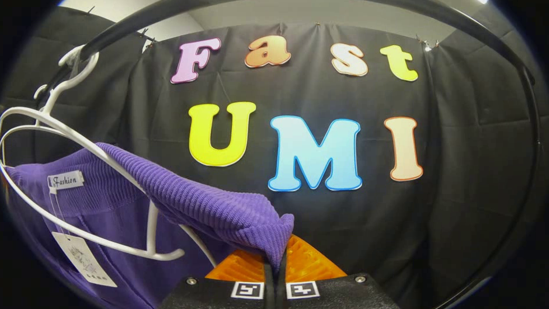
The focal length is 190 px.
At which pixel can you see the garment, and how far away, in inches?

(x=204, y=207), 4in

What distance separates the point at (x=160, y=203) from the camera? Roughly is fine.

4in

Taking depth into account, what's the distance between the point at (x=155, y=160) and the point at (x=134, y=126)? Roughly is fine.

10in

